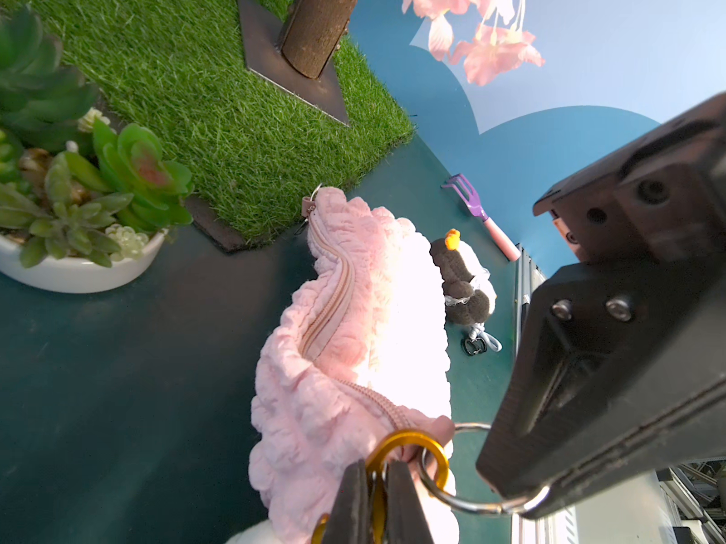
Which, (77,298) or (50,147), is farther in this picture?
(77,298)

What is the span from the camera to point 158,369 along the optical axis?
17.6 centimetres

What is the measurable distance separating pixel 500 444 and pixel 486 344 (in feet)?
1.059

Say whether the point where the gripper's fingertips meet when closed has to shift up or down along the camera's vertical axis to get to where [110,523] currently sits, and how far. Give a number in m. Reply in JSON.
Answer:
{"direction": "down", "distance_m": 0.050}

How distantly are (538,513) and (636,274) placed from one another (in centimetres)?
7.0

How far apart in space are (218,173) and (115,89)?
76mm

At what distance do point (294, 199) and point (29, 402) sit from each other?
0.207 m

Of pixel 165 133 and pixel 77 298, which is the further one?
pixel 165 133

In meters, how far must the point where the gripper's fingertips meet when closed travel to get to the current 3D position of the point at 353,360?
0.073

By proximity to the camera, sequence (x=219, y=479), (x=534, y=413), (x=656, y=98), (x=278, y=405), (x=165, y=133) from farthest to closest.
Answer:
(x=656, y=98) → (x=165, y=133) → (x=219, y=479) → (x=278, y=405) → (x=534, y=413)

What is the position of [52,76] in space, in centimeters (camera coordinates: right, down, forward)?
(-13.2, -7.8, 14.6)

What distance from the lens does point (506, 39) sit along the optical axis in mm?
204

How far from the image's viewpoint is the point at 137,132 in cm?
16.4

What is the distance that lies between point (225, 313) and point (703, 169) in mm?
230

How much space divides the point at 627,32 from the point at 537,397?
0.676 meters

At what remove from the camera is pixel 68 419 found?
0.146 meters

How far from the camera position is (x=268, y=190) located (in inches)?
10.90

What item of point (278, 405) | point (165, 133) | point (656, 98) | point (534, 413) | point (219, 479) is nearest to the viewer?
point (534, 413)

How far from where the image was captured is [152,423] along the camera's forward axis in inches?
6.41

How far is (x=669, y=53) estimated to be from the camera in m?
0.483

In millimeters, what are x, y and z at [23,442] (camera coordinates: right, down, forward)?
(-145, 68, 136)

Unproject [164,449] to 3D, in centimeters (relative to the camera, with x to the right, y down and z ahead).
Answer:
(-10.3, 8.7, 16.0)

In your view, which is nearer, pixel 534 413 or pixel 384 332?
pixel 534 413

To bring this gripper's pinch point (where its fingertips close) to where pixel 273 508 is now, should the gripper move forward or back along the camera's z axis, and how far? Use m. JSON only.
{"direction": "forward", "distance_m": 0.029}

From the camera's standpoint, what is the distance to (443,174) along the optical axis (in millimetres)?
569

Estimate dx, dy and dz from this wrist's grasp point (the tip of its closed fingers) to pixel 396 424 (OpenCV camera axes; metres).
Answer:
(0.006, -0.005, 0.014)

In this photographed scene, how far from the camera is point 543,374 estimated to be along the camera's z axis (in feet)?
0.323
